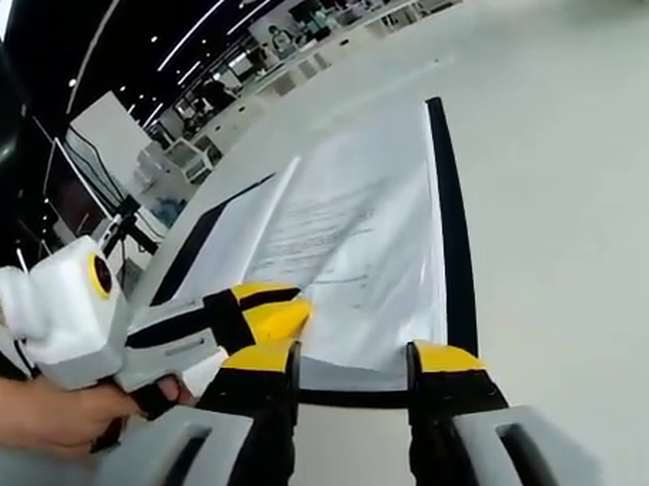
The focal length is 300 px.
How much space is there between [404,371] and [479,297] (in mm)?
54

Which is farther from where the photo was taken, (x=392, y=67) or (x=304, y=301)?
(x=392, y=67)

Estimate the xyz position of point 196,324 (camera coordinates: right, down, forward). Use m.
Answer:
(-0.085, 0.055, 0.182)

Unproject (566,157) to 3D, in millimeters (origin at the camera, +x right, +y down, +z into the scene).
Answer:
(162, -54, 147)

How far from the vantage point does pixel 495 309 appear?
0.129 metres

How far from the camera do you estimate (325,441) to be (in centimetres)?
13.7

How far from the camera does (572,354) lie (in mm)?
90

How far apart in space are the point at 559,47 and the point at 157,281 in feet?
2.379

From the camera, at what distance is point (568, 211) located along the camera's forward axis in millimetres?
129

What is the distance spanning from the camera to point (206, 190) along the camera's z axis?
2.418 ft

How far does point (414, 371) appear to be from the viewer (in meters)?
0.089

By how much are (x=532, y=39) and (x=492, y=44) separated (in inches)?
2.70

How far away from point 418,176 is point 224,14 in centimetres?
606.0

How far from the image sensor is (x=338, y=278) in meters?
0.199

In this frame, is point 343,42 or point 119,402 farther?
point 343,42

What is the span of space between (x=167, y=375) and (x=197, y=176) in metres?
3.396

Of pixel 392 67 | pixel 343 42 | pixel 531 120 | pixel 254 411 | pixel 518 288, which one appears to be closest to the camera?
pixel 254 411

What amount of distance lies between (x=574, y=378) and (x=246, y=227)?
14.00 inches

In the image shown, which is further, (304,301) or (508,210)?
(304,301)

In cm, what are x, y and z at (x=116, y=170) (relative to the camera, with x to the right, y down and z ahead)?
(-292.2, -92.1, 337.2)

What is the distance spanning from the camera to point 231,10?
4188 millimetres

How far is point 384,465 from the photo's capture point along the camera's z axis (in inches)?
4.36

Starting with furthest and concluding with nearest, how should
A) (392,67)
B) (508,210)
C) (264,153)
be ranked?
(264,153), (392,67), (508,210)
